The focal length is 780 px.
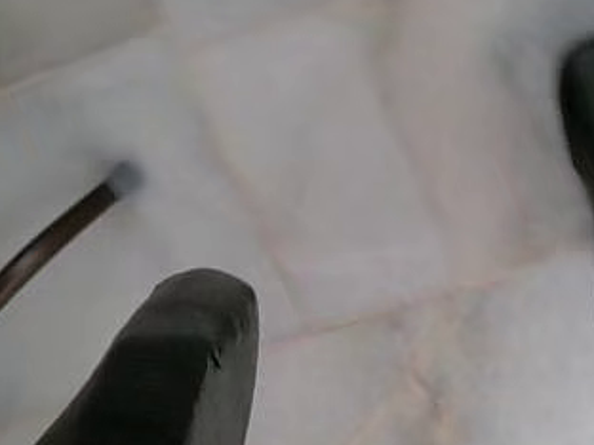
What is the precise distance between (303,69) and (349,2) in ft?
0.212

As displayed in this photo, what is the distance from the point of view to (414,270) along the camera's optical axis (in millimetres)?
651

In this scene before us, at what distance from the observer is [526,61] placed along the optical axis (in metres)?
0.600

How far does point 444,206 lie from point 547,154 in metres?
0.093

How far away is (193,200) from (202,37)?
138mm

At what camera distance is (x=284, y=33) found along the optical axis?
2.107 ft

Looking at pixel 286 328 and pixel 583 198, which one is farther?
pixel 286 328

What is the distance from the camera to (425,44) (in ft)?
2.023

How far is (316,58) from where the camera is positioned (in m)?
0.639

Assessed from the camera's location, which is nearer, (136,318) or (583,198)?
(136,318)

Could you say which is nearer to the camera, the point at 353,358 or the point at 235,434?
the point at 235,434

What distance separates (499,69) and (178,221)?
0.992 ft

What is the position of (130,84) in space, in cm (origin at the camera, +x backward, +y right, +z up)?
(-68.3, -13.9, 11.6)

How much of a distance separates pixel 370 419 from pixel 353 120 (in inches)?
10.39

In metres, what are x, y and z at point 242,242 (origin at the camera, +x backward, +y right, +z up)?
(-0.683, -0.045, -0.018)

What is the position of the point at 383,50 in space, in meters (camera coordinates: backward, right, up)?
(-0.625, 0.071, 0.137)

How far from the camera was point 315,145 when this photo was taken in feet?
2.142

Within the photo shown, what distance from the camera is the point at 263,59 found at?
65.0 centimetres

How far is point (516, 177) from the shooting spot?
2.025ft

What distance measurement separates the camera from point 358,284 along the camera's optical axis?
2.181 ft

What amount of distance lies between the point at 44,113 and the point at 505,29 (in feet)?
1.321

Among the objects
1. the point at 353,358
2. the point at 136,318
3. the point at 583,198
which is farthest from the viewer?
the point at 353,358

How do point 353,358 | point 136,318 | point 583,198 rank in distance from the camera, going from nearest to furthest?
point 136,318 → point 583,198 → point 353,358
